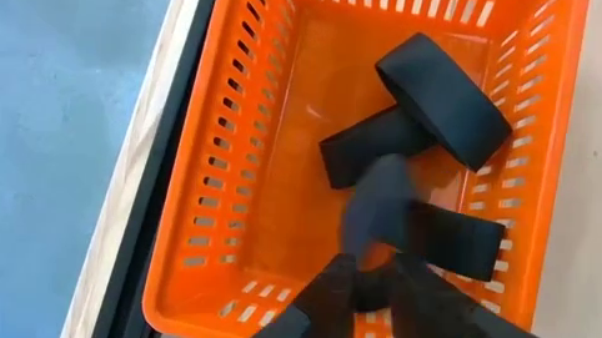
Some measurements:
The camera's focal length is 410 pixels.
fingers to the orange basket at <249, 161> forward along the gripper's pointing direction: 5.9 cm
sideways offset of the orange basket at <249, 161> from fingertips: left: 4.6 cm
